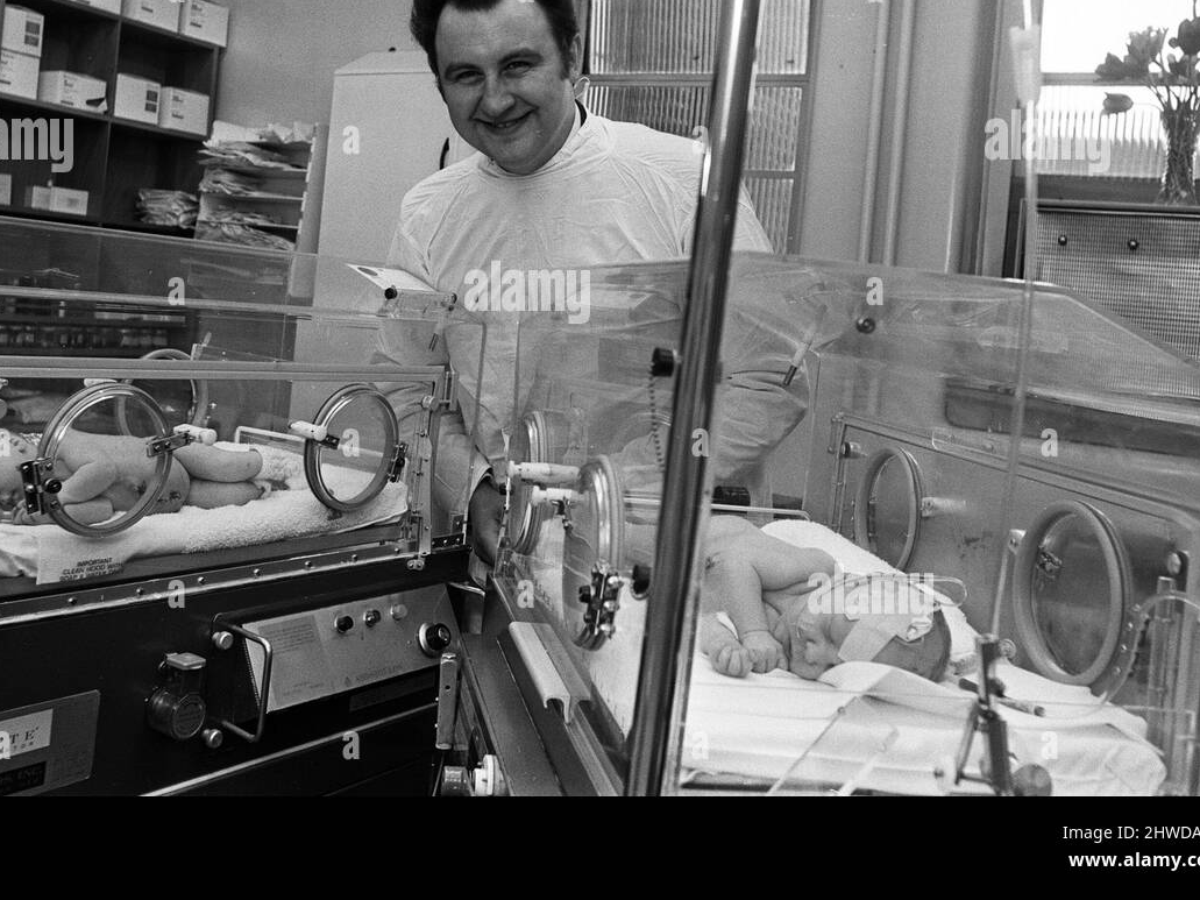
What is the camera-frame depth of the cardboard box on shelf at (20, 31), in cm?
396.7
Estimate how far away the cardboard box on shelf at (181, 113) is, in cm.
465.2
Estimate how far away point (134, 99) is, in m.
4.441
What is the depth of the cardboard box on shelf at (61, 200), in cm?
425.4
